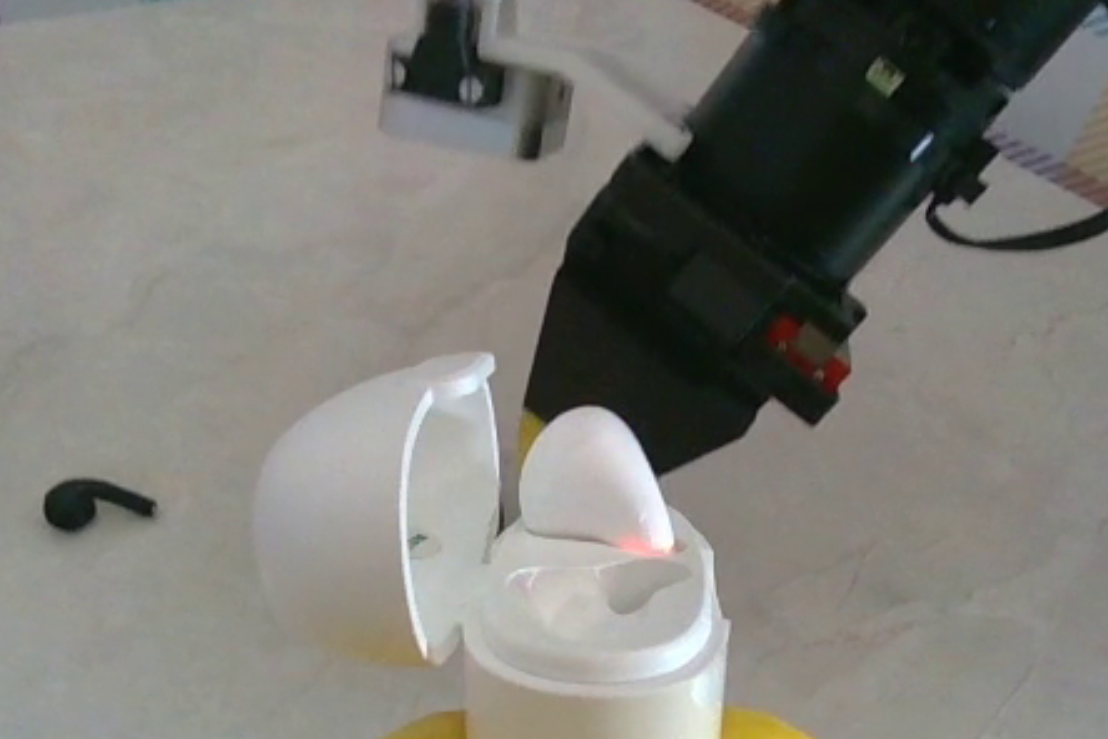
what depth is the white earbud at (x=587, y=485) at

~9 centimeters

the white earbud at (x=587, y=485) broader than 2.6 centimeters
Reply YES or NO.

NO

